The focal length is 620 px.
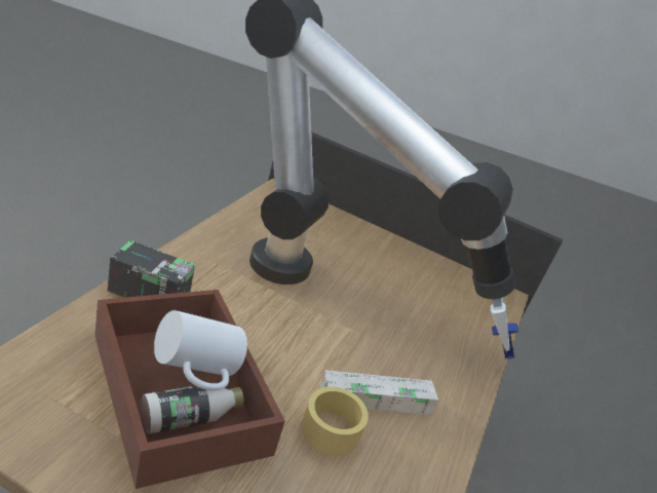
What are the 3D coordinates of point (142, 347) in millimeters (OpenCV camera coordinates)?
(-306, 166, 1022)

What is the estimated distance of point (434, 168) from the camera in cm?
100.6

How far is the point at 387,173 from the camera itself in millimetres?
1520

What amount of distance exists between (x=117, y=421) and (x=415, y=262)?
0.810m

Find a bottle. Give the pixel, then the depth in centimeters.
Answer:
(187, 407), 88.2 centimeters

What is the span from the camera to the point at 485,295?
42.90 inches

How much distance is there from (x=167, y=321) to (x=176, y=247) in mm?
394

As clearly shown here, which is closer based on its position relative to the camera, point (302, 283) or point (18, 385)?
point (18, 385)

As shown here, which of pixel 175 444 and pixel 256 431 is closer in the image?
pixel 175 444

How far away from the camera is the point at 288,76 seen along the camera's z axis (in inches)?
43.50

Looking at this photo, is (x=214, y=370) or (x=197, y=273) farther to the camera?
(x=197, y=273)

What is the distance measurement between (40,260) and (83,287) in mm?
198

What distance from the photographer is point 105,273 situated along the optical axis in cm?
214.4

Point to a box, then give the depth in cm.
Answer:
[148,272], 107.6 cm

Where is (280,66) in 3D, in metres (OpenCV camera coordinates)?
(-0.084, -0.318, 1.099)

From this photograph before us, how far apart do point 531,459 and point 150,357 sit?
137.7 centimetres

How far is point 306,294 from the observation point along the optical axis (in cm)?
126.8

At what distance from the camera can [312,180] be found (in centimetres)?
121.6

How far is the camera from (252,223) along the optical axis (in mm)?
1445
